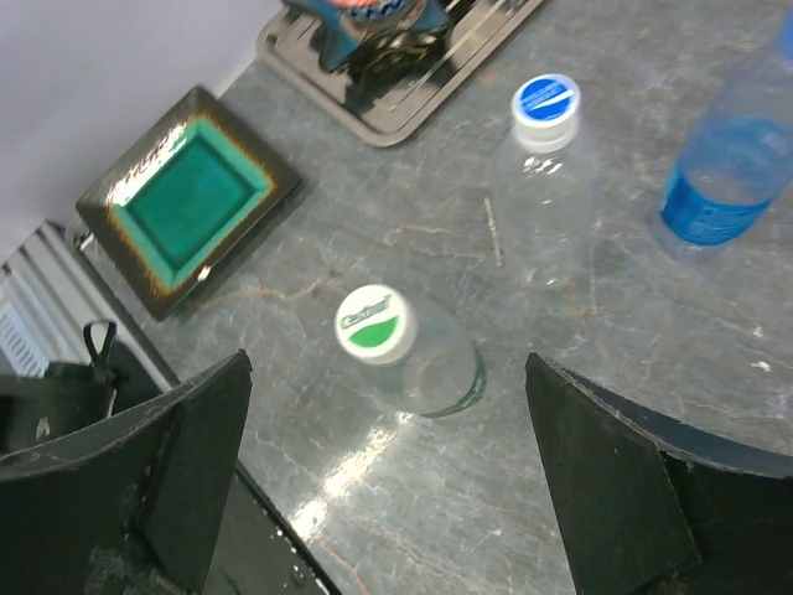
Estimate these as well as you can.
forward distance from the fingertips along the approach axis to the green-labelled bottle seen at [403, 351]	3.5 centimetres.
